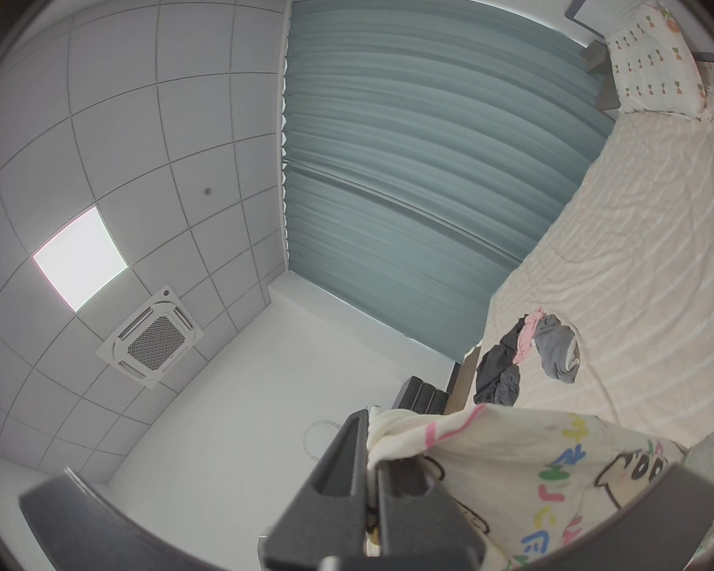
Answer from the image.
How far does the spot at pixel (347, 344) sit from the spot at pixel (449, 321), in m? A rough figure will do.
1.4 m
Checking: how far is the spot at pixel (307, 104) from my camera right now, in m? A rough figure will do.
1.7 m
Distance of the spot at pixel (470, 141) from the lens, in m? A rough figure will do.
1.3 m
What depth would a depth sensor at the camera report for the spot at pixel (340, 282), in m? A rough figure will do.
2.9 m
Check whether the distance from the camera to the spot at pixel (449, 321) exceeds 1 m.
yes
From this vantage point, how far off is the spot at pixel (445, 305), in m? A rough figure will do.
2.3 m
Is the spot at pixel (334, 165) in front of the spot at pixel (347, 344), as seen from the camera?
yes
